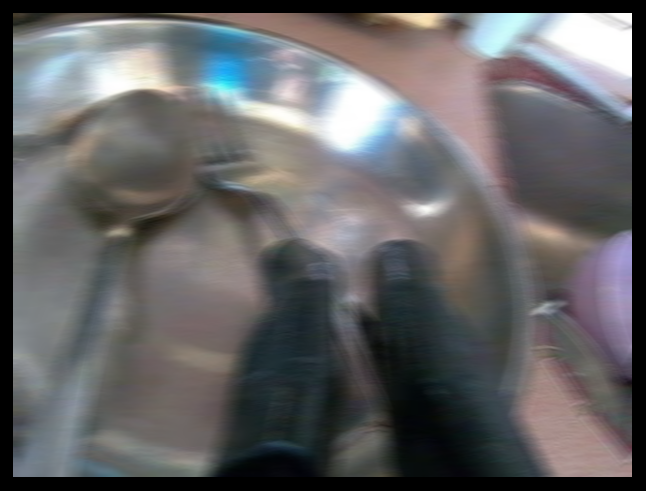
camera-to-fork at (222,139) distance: 162 mm
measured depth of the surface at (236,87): 166 mm
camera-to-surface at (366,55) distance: 258 mm
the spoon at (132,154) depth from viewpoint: 129 mm
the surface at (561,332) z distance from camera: 314 mm
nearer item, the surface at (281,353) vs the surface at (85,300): the surface at (281,353)
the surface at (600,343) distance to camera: 323 mm
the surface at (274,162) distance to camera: 170 mm
